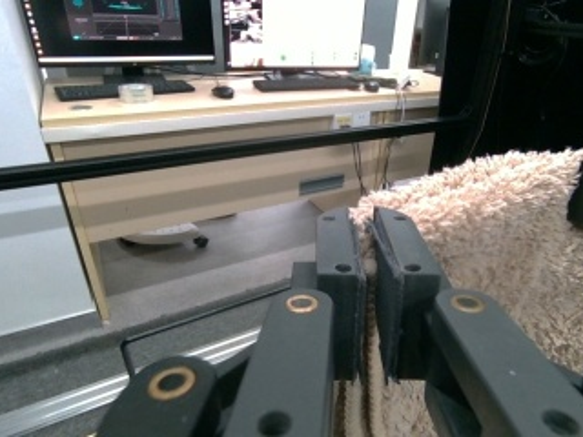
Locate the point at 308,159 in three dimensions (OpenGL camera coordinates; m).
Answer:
(0.073, 0.237, -1.580)

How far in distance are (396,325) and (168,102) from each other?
4.574 feet

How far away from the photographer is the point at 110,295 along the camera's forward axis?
1.611 meters

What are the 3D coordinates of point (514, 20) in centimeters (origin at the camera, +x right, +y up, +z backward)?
(73.3, 65.0, -123.5)

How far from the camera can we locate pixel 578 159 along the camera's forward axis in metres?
0.140

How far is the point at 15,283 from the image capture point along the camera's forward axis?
1267 mm

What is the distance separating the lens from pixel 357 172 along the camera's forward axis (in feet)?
5.616

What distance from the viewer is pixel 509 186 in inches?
5.05

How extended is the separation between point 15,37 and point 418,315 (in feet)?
4.386

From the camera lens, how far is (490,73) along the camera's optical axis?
128.9 centimetres

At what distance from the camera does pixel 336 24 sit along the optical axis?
170.9cm

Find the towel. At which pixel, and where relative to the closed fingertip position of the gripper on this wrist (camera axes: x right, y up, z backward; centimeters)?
(509,237), offset (5.3, 0.0, -1.4)

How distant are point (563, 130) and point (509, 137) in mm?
184

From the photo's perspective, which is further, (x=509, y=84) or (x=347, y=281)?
(x=509, y=84)

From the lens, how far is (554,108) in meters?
1.313

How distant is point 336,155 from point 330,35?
0.554 metres

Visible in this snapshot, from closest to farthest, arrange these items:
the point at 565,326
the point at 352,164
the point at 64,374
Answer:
1. the point at 565,326
2. the point at 64,374
3. the point at 352,164

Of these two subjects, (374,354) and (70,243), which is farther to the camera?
(70,243)
